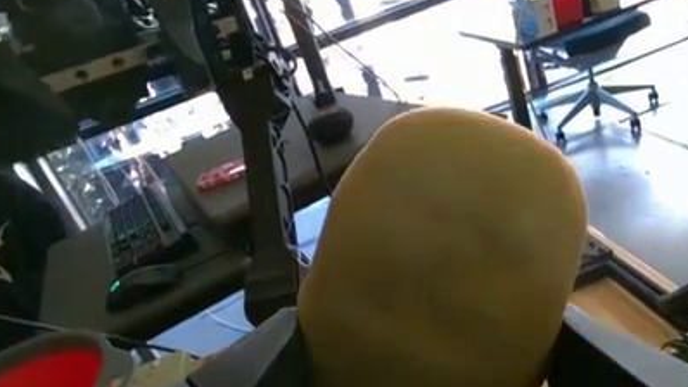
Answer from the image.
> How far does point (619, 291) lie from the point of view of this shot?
630 mm.
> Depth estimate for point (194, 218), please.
I'd say 1100 mm.
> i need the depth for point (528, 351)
88 mm or so.
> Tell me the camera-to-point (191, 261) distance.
I'd estimate 963 mm.
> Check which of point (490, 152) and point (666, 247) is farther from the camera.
It would be point (666, 247).
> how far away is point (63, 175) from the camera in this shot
Maybe 3338 mm.
